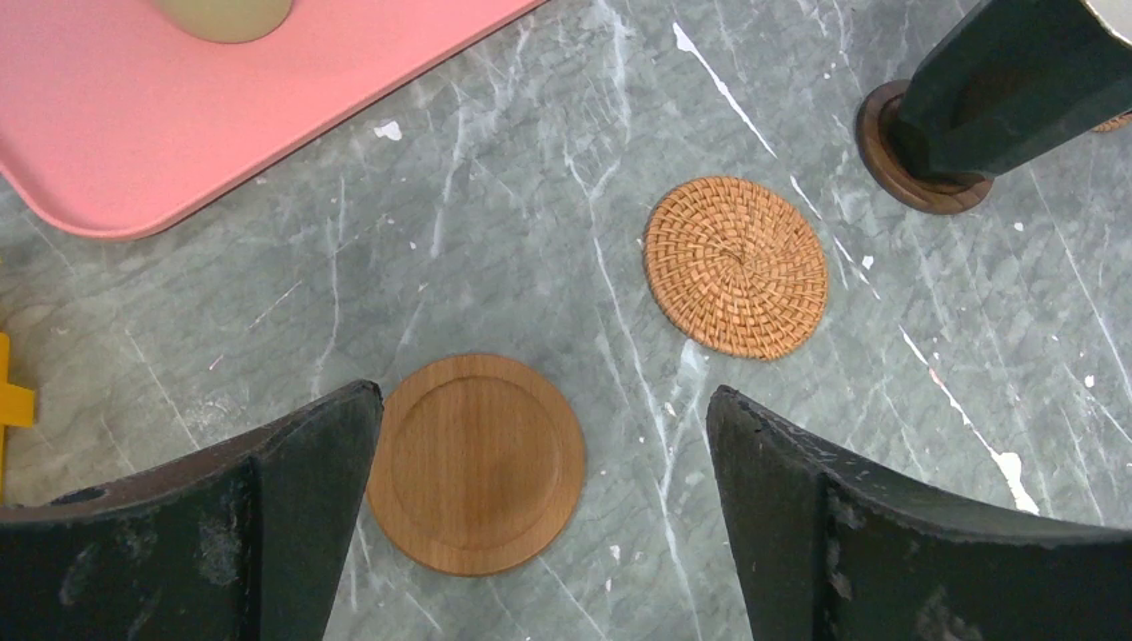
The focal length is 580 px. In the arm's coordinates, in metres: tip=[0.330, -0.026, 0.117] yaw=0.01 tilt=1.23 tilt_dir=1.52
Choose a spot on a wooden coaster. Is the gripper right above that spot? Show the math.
Wooden coaster: at (473, 490)
Where the gripper would land: (512, 443)
Error right in the image ≈ -0.015 m
Error up in the image ≈ -0.020 m
Image right, in the arm's axes = (cos(yaw), sin(yaw)) = (cos(0.01), sin(0.01)) = (1.000, 0.010)
Image up, in the arm's axes = (-sin(yaw), cos(yaw)) = (-0.010, 1.000)
Move = error right · image right + error up · image up = -0.015 · (1.000, 0.010) + (-0.020) · (-0.010, 1.000) = (-0.015, -0.020) m
Target = tip + move = (0.330, -0.026) + (-0.015, -0.020) = (0.315, -0.046) m
Distance to move = √((-0.015)² + (-0.020)²) = 0.025 m
Lined up (within 0.02 m)? 0.025 ≥ 0.02, so no
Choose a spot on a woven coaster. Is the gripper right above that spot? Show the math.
Woven coaster: at (733, 247)
Where the gripper would land: (512, 443)
Error right in the image ≈ 0.108 m
Error up in the image ≈ 0.101 m
Image right, in the arm's axes = (cos(yaw), sin(yaw)) = (cos(0.01), sin(0.01)) = (1.000, 0.010)
Image up, in the arm's axes = (-sin(yaw), cos(yaw)) = (-0.010, 1.000)
Move = error right · image right + error up · image up = 0.108 · (1.000, 0.010) + 0.101 · (-0.010, 1.000) = (0.107, 0.102) m
Target = tip + move = (0.330, -0.026) + (0.107, 0.102) = (0.437, 0.076) m
Distance to move = √(0.107² + 0.102²) = 0.148 m
Lined up (within 0.02 m)? 0.148 ≥ 0.02, so no
